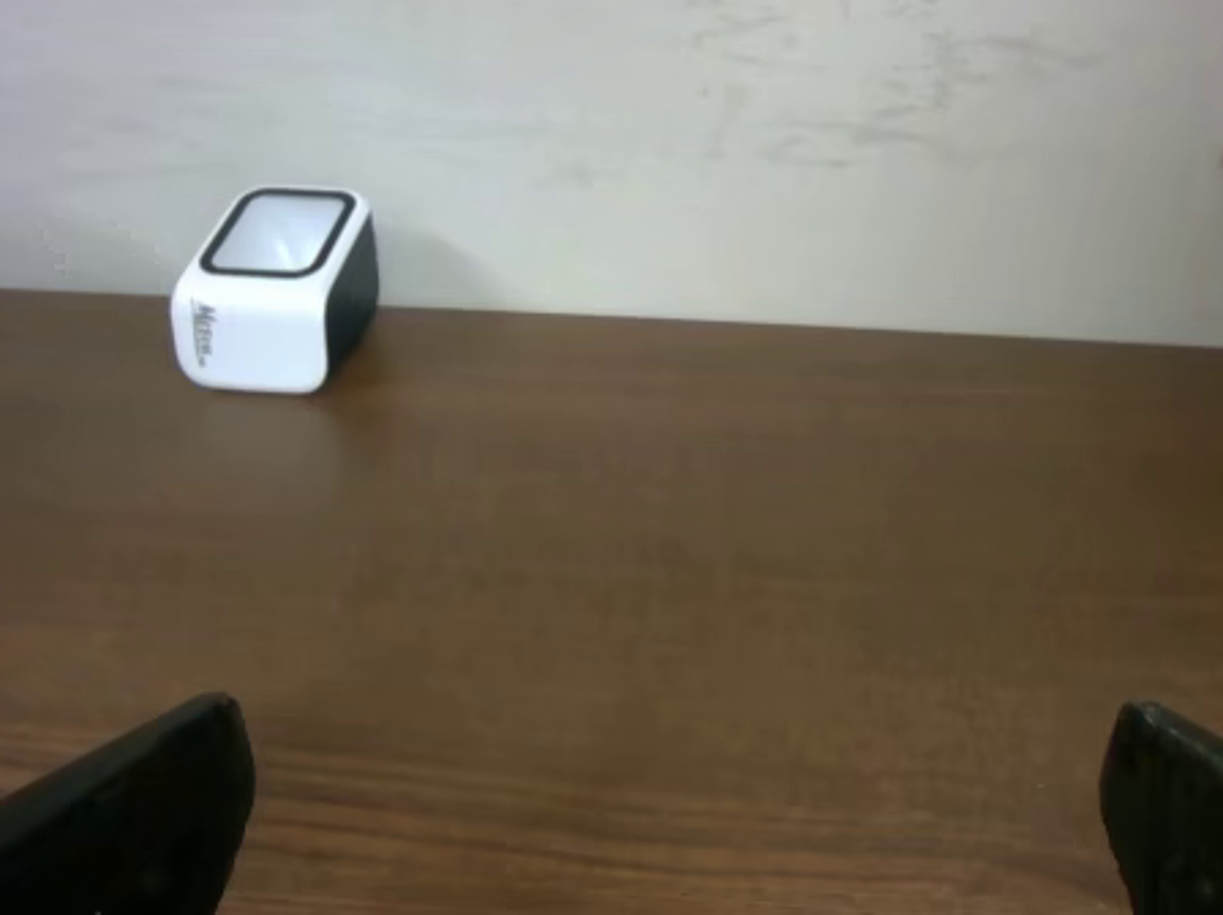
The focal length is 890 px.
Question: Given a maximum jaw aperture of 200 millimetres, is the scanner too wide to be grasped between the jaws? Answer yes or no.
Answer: No.

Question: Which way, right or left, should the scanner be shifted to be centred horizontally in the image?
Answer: Right.

